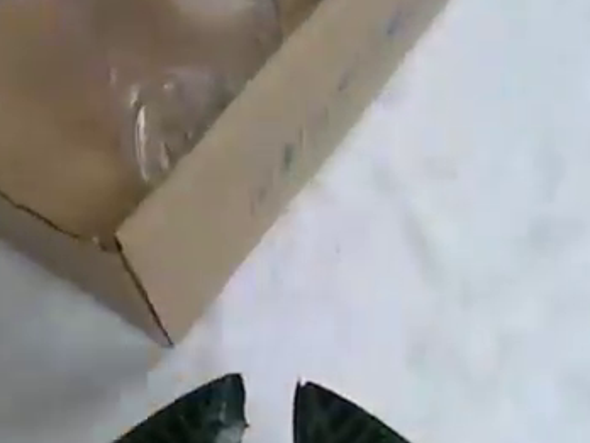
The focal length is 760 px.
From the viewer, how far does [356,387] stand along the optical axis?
0.167 m

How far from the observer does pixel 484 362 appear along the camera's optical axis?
0.169 meters

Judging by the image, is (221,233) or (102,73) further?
(102,73)

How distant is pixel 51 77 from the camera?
0.205m

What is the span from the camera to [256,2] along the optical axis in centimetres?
21.8

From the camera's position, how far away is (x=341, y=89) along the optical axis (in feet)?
0.581

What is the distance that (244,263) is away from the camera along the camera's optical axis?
0.181 m

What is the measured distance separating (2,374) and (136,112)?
73mm

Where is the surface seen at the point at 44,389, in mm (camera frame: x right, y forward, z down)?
(-55, 166, 37)

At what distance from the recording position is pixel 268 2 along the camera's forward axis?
0.218 m

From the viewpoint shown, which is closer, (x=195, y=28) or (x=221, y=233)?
(x=221, y=233)

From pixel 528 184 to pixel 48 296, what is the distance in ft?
0.389

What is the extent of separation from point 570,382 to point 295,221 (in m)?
0.073

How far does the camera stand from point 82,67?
0.207m

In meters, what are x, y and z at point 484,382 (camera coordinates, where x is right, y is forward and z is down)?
(0.042, 0.167, 0.036)

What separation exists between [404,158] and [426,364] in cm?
5.4

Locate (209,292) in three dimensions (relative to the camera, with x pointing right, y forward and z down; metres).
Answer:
(-0.019, 0.171, 0.016)

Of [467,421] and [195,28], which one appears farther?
[195,28]

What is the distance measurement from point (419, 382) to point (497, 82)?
85 millimetres

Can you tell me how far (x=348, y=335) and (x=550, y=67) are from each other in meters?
0.093

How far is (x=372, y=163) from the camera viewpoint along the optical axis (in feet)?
0.634
